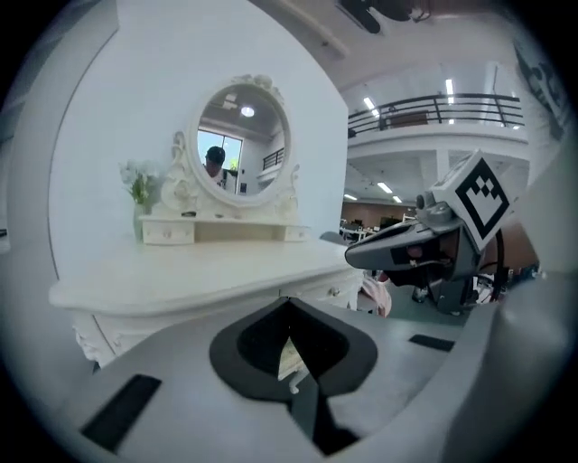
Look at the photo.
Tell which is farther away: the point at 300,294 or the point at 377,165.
The point at 377,165 is further.
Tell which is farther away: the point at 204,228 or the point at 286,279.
The point at 204,228 is further.
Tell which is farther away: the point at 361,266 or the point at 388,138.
The point at 388,138 is further.
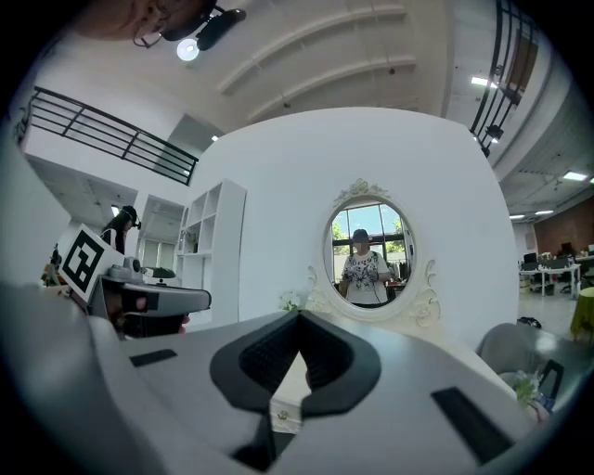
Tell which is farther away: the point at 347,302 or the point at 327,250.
The point at 327,250 is further.
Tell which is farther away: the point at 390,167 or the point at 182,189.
The point at 182,189 is further.
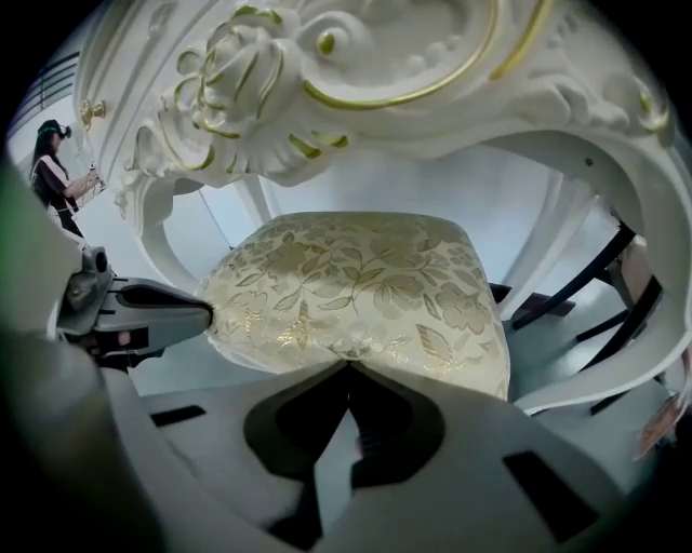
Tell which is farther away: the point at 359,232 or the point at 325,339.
The point at 359,232 is further.
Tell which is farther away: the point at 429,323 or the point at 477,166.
The point at 477,166 is further.
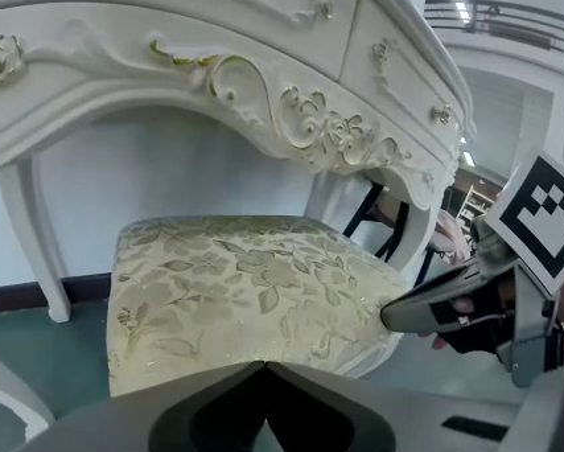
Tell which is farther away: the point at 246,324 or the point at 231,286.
The point at 231,286 is further.
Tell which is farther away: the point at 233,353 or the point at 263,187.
The point at 263,187 is further.
